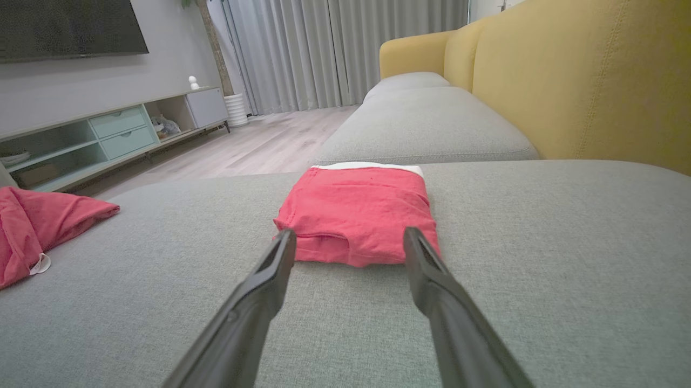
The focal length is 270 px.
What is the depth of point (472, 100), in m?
1.005
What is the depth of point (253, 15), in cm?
326.0
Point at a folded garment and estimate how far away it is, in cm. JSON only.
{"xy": [358, 213], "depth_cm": 24.5}
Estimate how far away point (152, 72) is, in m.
2.424
